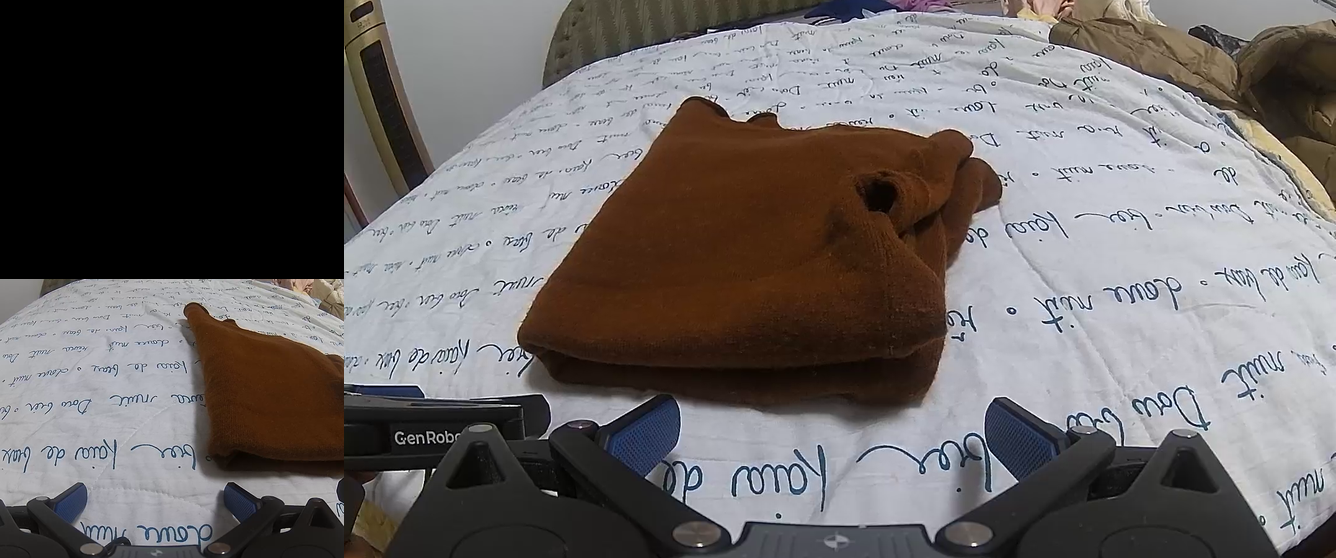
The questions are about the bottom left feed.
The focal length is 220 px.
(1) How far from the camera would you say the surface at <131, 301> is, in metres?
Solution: Approx. 0.470 m.
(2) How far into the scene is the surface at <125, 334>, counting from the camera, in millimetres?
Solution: Approx. 340 mm.
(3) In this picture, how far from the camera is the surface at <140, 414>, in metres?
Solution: Approx. 0.203 m.
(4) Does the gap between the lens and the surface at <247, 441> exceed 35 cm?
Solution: Nope.
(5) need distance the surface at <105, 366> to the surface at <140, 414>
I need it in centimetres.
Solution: Approx. 10.5 cm.
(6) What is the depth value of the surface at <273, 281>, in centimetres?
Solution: Approx. 108.4 cm.
